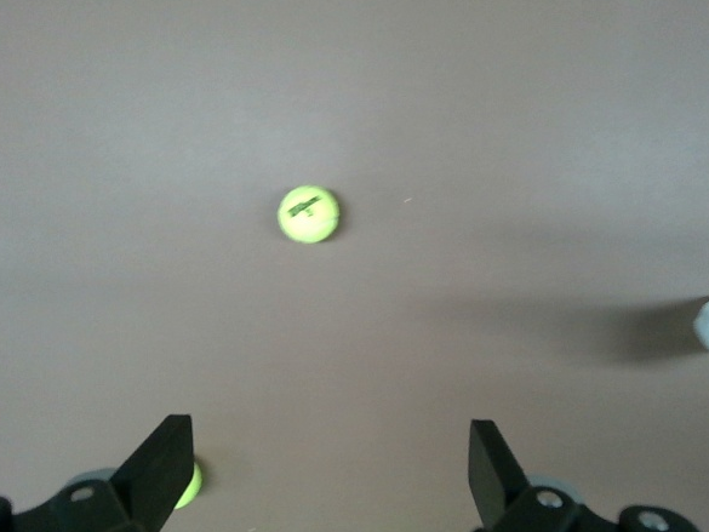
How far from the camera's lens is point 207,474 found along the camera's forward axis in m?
0.675

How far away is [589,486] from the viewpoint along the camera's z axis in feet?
2.081

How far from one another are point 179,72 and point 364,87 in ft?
0.761

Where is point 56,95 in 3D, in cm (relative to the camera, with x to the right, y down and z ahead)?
(-38.3, -22.0, 60.5)

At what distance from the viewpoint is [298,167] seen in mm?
596

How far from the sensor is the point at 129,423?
671 mm

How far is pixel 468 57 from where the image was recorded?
0.561m

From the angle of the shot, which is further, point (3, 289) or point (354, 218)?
point (3, 289)

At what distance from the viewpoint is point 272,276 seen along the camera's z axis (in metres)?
0.621

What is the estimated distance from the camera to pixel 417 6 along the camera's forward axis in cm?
55.6

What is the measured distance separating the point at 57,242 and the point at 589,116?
0.706 m

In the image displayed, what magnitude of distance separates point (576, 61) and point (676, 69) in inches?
4.63

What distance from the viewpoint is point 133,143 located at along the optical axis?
1.991 feet

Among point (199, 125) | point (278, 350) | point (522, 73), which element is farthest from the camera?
point (278, 350)

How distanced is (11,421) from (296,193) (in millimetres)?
547

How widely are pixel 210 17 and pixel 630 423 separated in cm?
75.2

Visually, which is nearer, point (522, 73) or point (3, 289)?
point (522, 73)

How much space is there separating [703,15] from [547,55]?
7.03 inches

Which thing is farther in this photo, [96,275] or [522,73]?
[96,275]

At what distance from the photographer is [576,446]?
2.057 feet

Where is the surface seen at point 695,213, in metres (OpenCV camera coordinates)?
(0.421, -0.065, 0.570)

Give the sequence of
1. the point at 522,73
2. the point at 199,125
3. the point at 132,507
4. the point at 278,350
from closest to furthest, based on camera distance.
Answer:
the point at 132,507 → the point at 522,73 → the point at 199,125 → the point at 278,350

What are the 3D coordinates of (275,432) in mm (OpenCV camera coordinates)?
(-110, 232, 656)
